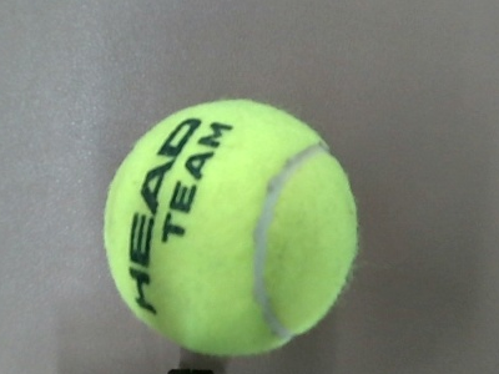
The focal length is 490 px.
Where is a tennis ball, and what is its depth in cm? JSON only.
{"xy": [231, 215], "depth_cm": 10.2}
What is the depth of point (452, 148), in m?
0.159
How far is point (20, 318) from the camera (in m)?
0.156
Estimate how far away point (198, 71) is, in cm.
15.4
